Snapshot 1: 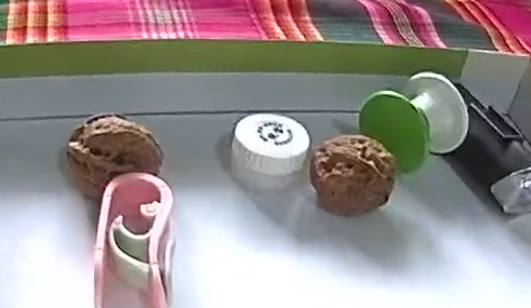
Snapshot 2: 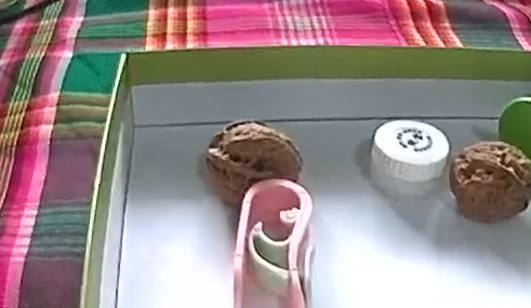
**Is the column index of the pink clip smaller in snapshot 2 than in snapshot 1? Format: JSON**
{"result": "no"}

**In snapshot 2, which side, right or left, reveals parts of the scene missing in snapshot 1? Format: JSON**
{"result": "left"}

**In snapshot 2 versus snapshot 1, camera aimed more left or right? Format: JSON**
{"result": "left"}

